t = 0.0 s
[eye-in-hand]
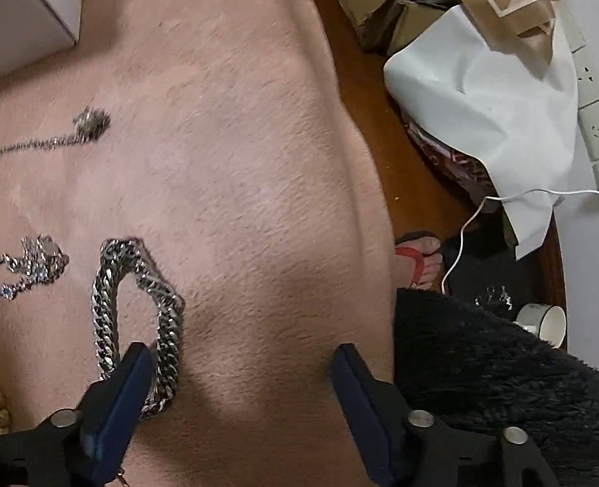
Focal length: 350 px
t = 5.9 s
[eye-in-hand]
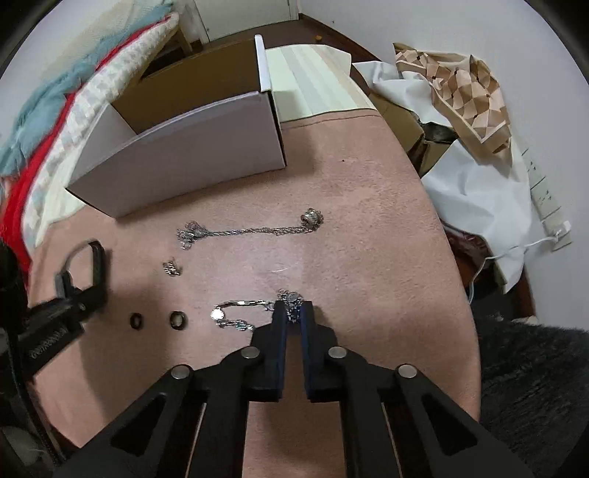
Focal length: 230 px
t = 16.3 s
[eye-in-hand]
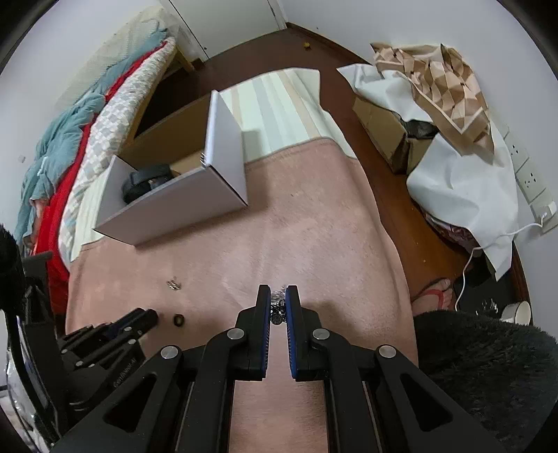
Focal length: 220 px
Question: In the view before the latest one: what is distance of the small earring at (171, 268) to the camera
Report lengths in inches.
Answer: 5.9 inches

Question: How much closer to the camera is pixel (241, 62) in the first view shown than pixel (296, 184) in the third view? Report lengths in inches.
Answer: 2.8 inches

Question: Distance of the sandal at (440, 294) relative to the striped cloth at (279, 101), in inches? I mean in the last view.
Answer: 22.8 inches

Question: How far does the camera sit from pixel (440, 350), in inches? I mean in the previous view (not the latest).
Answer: 4.4 inches

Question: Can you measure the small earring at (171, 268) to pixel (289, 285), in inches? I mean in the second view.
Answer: 3.5 inches

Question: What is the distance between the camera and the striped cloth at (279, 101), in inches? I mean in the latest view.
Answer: 10.0 inches

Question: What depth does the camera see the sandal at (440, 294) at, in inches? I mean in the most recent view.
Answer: 17.3 inches

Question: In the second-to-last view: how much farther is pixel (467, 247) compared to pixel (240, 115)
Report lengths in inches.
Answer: 13.3 inches

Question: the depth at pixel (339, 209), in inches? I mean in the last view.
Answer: 7.1 inches

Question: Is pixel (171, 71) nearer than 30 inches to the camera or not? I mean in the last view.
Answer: no

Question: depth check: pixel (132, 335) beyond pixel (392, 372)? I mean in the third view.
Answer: yes

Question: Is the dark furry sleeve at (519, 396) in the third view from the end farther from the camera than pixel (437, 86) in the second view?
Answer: no

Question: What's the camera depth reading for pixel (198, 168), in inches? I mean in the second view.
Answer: 5.7 inches

